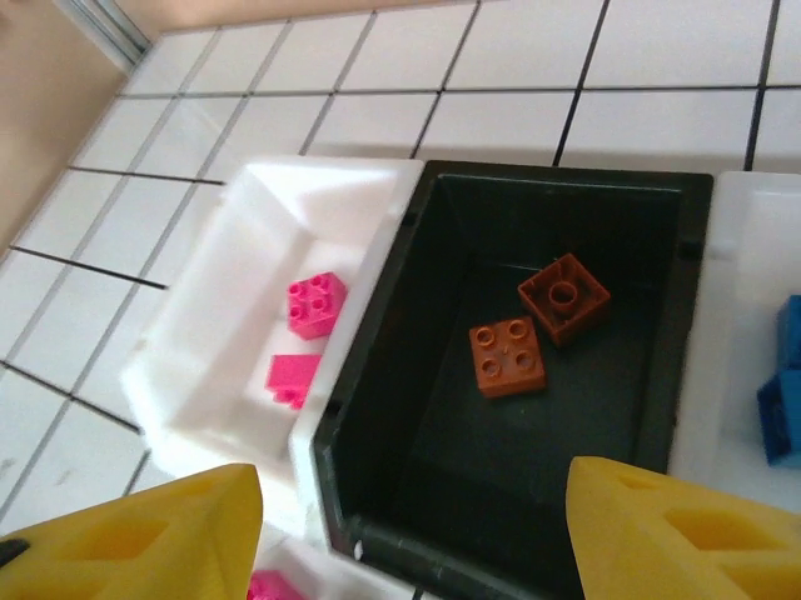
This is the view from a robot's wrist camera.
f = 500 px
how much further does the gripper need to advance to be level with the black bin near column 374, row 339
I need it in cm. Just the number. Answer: 10.8
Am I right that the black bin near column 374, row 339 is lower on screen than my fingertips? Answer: no
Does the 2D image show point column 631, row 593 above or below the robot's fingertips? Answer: below
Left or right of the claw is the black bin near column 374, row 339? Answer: left
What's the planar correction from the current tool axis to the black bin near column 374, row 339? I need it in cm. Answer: 1.3 left / 3.1 down
